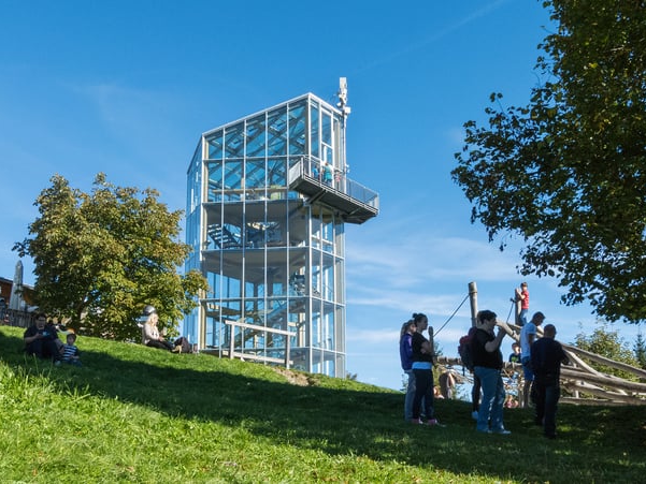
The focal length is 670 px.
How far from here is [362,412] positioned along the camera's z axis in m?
12.4

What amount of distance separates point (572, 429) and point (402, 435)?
13.5ft

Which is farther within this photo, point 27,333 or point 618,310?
point 27,333

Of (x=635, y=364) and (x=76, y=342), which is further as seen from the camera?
(x=635, y=364)

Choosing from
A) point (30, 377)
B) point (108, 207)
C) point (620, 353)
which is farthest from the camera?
point (620, 353)

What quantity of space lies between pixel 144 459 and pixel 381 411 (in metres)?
7.49

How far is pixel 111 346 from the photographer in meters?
18.1

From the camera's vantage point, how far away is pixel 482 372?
10326 millimetres

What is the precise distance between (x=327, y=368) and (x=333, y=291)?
449cm

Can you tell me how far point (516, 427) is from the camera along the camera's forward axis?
1161 centimetres

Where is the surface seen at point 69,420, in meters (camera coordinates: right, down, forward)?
(-2.55, 1.80, 6.80)

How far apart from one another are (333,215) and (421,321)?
29.4 m

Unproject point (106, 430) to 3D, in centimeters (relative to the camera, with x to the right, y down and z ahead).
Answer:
(-217, 190, 679)

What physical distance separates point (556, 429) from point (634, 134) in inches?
209

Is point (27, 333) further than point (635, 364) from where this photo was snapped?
No

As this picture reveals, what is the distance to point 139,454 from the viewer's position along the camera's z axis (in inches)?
245

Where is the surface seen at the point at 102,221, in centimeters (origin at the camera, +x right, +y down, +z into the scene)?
(-1012, -94, 3101)

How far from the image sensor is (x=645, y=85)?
11907 mm

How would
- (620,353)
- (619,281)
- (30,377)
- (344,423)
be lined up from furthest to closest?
(620,353) → (619,281) → (344,423) → (30,377)

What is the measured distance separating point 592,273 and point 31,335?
36.0 feet

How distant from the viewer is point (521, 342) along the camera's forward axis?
44.4 feet

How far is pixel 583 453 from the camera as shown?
8.98 meters

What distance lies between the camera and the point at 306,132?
4016 centimetres
